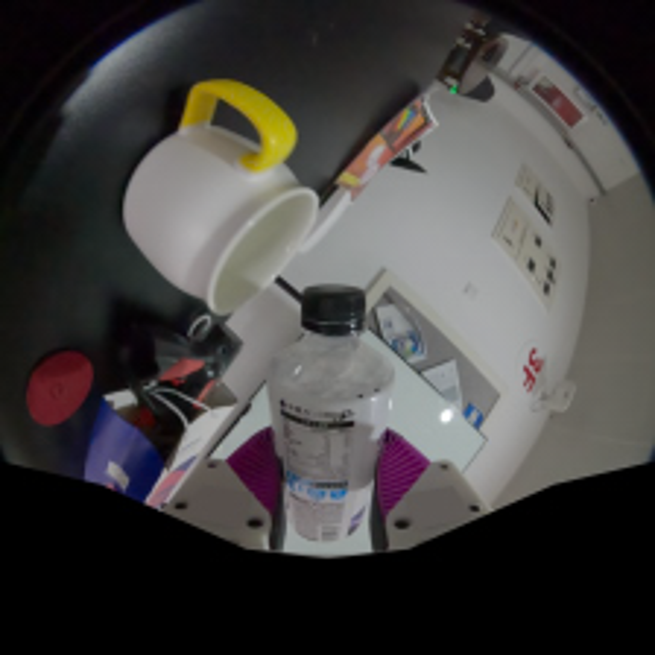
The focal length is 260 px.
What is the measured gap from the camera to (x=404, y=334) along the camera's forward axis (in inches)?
46.87

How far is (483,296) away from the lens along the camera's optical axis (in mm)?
1281

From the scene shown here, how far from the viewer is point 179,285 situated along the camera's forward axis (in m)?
0.10

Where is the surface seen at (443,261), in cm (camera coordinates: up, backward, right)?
(35.4, -126.5, 62.6)

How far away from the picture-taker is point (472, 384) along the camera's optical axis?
1.22m

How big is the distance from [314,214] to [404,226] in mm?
1287

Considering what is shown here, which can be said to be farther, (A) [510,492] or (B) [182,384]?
(A) [510,492]

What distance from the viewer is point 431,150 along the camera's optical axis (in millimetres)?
1315

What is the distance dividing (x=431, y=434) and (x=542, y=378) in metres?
1.27

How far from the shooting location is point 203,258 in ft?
0.29

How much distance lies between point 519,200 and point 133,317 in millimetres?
2277

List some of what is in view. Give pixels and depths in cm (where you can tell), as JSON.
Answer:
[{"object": "clear plastic water bottle", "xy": [328, 410]}, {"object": "white table", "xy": [498, 264], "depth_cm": 130.7}, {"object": "yellow handle", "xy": [264, 109]}, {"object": "white pitcher", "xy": [211, 211], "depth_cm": 8.3}]

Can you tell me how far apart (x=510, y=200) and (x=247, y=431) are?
2.15m

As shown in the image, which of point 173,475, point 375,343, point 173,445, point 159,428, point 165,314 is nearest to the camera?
point 165,314

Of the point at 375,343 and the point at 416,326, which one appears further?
the point at 416,326

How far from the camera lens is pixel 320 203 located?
1.232 ft

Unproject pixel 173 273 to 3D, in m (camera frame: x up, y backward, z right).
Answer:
(0.024, -0.099, -0.070)

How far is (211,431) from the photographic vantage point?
1.476 feet
